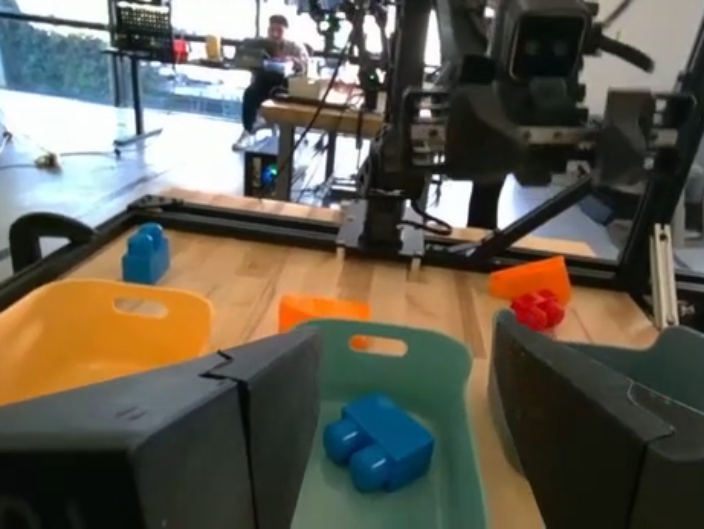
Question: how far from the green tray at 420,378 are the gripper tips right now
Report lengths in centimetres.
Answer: 31.5 centimetres

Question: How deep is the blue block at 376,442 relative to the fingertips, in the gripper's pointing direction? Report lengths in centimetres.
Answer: 19.1 centimetres

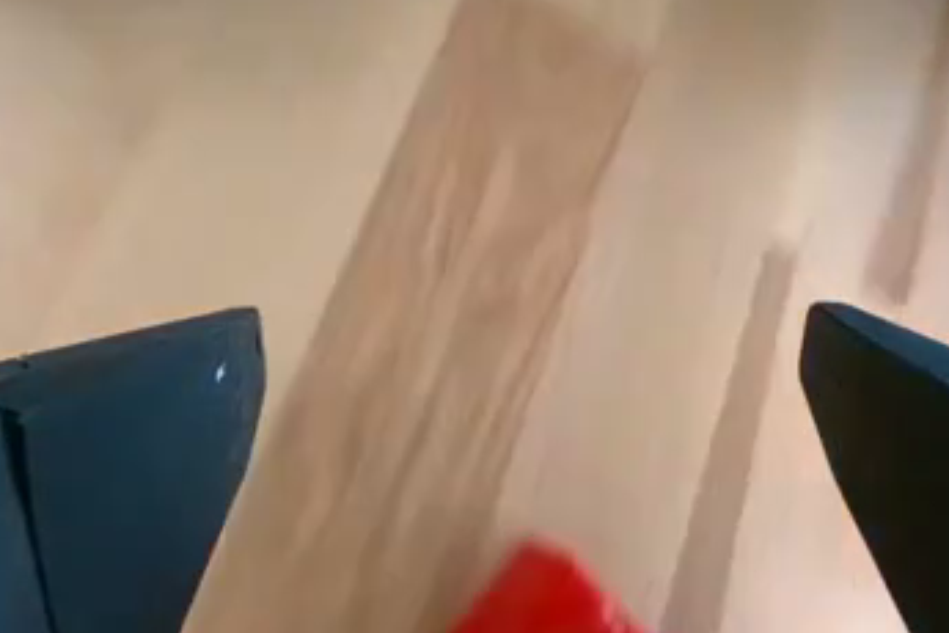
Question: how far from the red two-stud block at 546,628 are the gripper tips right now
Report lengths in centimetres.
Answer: 8.7 centimetres

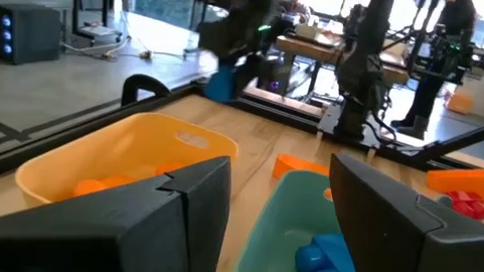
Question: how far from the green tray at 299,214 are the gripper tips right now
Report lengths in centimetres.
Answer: 29.5 centimetres

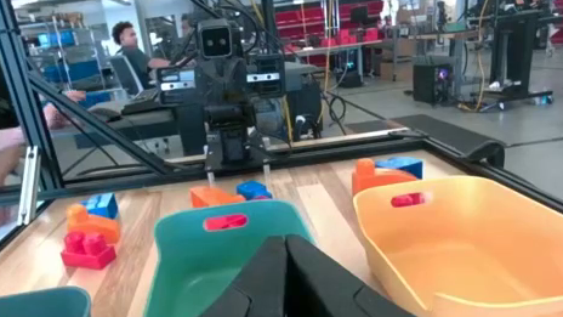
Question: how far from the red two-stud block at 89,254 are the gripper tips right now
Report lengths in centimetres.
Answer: 43.9 centimetres

